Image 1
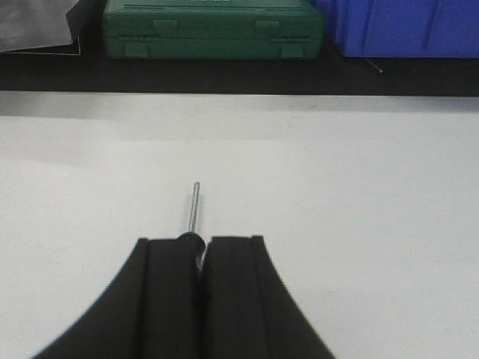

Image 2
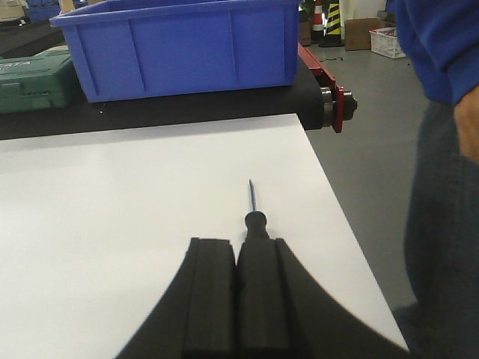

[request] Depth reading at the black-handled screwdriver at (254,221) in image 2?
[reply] The camera is 16.3 inches from the black-handled screwdriver at (254,221) in image 2.
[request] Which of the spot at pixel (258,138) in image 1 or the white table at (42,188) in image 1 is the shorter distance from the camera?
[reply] The white table at (42,188) in image 1 sits closer.
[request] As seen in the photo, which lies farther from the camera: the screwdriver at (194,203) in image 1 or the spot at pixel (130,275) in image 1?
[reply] The screwdriver at (194,203) in image 1 sits farther back.
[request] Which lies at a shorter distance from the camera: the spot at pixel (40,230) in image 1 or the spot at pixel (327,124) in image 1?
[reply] The spot at pixel (40,230) in image 1 is the nearer one.
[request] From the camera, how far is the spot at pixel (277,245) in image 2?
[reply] About 4.2 inches from the camera.
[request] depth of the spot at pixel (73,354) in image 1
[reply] Depth: 2.9 inches.
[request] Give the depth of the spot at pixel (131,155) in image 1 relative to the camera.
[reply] Roughly 22.4 inches from the viewpoint.
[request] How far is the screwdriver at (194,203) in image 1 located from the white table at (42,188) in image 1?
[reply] Roughly 6.3 inches.
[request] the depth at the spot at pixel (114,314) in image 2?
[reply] Roughly 13.6 inches.
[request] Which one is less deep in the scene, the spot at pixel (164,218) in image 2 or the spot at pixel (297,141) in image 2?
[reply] The spot at pixel (164,218) in image 2 is the nearer one.
